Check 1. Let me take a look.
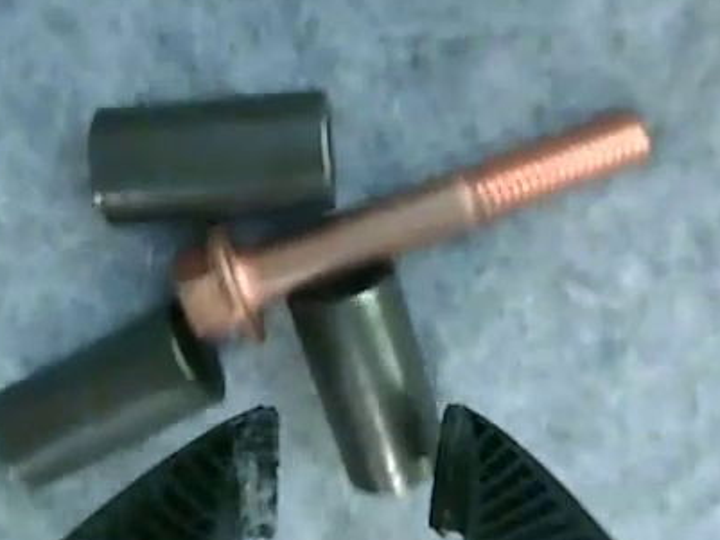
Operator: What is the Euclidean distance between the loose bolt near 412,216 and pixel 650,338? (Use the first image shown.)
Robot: 48 millimetres
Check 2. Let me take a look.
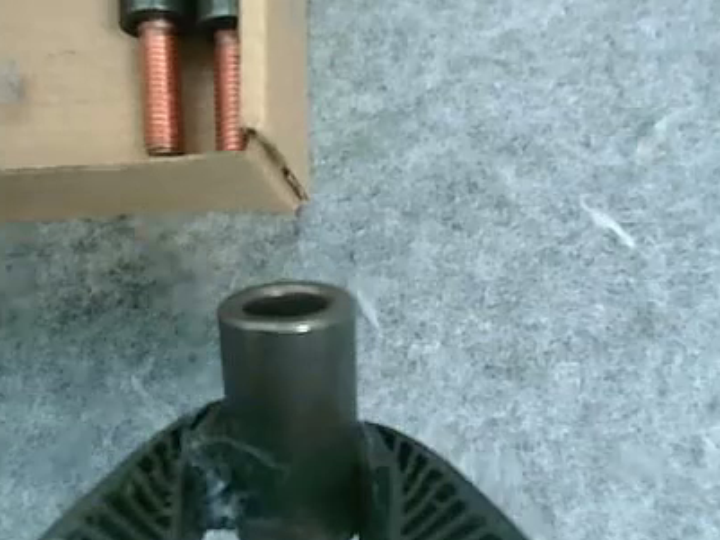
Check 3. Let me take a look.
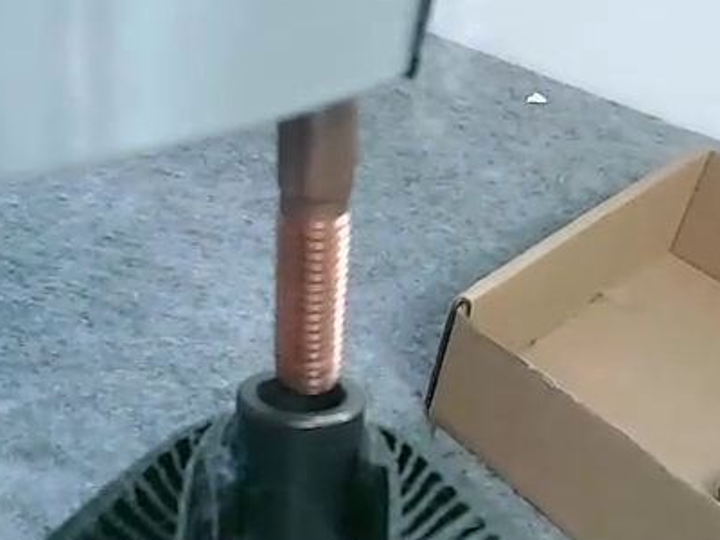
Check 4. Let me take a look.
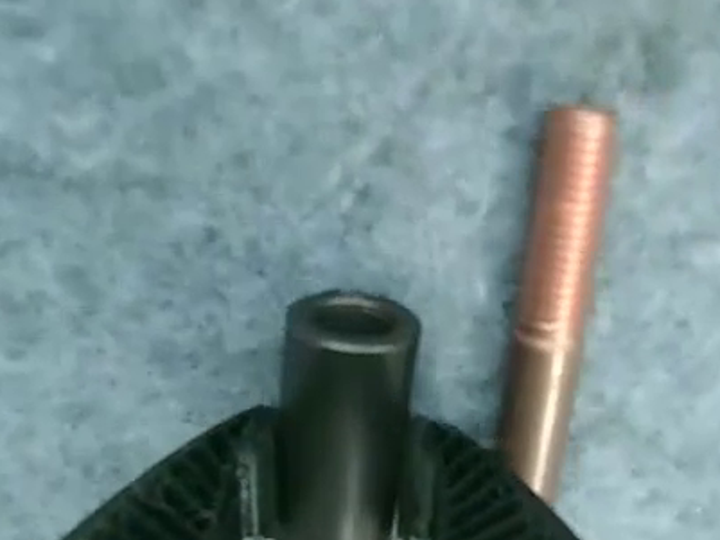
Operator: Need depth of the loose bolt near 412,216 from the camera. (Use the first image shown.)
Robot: 123 millimetres
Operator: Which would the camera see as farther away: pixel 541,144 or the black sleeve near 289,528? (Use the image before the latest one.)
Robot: pixel 541,144
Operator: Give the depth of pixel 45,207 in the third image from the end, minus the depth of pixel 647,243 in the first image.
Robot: 45 millimetres
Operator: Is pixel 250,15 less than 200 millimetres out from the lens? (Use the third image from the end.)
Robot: yes
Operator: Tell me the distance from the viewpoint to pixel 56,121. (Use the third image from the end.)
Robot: 195 millimetres
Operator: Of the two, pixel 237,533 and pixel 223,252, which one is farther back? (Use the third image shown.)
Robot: pixel 223,252
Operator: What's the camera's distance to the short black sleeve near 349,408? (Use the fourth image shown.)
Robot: 102 millimetres
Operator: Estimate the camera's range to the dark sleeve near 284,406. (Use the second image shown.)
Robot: 103 millimetres
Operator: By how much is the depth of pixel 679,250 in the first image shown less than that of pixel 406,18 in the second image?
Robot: 58 millimetres
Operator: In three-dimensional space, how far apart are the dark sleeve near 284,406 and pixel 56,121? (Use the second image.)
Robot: 124 millimetres
